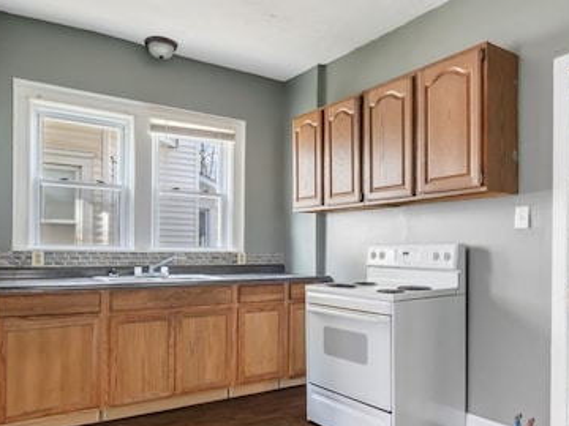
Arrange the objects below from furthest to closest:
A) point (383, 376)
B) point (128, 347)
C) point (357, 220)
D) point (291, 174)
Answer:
point (291, 174) → point (357, 220) → point (128, 347) → point (383, 376)

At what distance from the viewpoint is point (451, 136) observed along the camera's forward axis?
8.72 feet

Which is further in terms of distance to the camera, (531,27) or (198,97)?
(198,97)

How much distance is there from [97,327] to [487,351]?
2.33m

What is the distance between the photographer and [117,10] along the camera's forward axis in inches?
131

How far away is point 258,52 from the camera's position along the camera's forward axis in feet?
13.0

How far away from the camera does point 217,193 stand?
433 cm

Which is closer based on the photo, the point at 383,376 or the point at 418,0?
the point at 383,376

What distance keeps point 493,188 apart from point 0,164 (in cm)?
309

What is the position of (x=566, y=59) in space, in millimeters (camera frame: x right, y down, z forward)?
(1403, -756, 2469)

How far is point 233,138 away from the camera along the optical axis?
436 cm

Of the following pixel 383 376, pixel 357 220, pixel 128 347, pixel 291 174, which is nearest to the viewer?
pixel 383 376

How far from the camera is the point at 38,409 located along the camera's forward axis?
2.69 metres

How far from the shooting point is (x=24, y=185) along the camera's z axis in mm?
3362

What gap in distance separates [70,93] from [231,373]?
2.33 meters

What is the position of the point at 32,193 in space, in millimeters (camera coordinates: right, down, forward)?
(-1769, -128, 3404)

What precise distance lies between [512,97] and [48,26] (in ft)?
10.1

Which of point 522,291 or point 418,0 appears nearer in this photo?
point 522,291

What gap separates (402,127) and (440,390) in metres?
1.57

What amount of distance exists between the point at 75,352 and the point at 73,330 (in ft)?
0.44

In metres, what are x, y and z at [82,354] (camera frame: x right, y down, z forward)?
(-1.22, 0.86, 2.83)

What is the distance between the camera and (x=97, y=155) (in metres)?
3.78

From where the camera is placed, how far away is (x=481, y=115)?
2.53 m
